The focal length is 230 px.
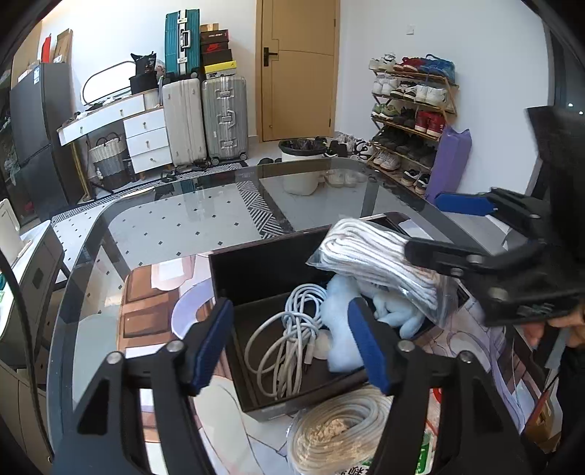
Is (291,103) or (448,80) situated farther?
(291,103)

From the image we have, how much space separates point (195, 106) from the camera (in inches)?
53.18

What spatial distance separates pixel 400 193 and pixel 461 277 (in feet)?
1.36

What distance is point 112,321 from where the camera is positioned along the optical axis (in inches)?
7.16

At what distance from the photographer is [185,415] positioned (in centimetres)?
4.2

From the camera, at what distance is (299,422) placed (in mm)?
126

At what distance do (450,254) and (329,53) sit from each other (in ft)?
8.87

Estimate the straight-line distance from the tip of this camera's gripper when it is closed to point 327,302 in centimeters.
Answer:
6.6

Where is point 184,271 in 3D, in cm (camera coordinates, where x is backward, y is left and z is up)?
(-24.7, 13.0, -3.4)

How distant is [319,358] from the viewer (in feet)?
0.56

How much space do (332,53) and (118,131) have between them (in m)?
2.27

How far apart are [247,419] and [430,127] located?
161.8 centimetres

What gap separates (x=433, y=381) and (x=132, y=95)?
1971 mm

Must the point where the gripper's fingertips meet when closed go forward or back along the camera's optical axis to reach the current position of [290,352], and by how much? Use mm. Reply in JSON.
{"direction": "forward", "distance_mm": 26}

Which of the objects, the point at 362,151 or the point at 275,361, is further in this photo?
the point at 362,151

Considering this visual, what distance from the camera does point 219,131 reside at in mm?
1543

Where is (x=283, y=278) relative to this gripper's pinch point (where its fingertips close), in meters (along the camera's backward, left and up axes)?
(-0.077, 0.008, 0.002)

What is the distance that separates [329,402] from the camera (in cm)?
12.8

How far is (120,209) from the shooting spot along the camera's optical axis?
0.39 m

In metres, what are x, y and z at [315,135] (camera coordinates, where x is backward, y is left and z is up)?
(-2.432, -0.281, 1.271)

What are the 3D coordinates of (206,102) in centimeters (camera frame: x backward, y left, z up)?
(-137.0, 64.5, 106.7)

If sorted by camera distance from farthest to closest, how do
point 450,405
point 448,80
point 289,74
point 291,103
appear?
point 291,103 > point 289,74 > point 448,80 > point 450,405

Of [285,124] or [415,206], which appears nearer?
[415,206]

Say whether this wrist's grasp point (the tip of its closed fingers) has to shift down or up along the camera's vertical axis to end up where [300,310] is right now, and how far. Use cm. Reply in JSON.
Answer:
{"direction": "down", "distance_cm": 2.5}

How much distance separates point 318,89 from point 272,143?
2.712 feet

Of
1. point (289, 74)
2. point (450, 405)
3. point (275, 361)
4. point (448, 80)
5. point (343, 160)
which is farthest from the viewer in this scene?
point (289, 74)

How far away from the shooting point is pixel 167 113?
1283 millimetres
